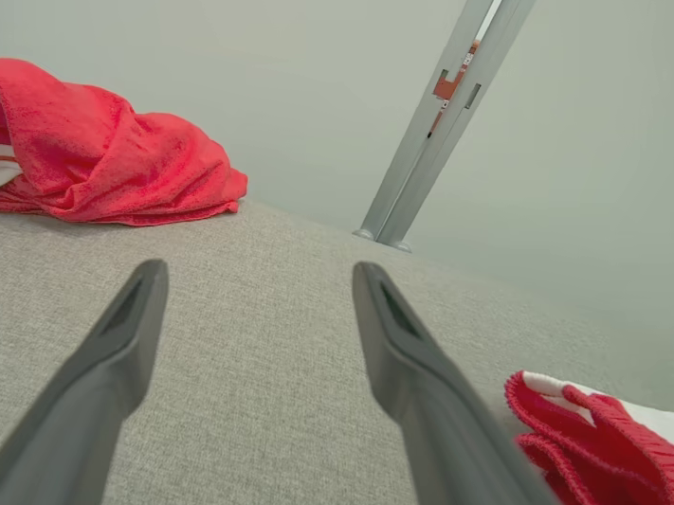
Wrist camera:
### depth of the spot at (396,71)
~66.6 centimetres

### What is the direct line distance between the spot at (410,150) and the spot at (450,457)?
~68.3 centimetres

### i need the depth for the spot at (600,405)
~23.5 centimetres

